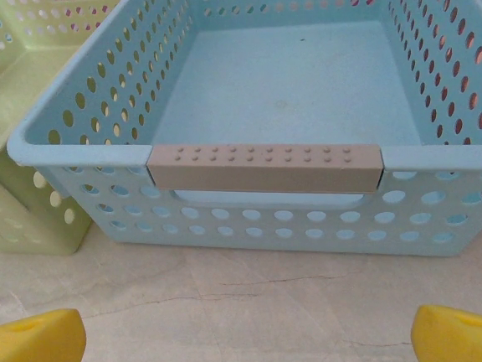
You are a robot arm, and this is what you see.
(1) Is 2.7cm more than the distance from the fingertips to the blue basket at pixel x=264, y=157?
Solution: nope
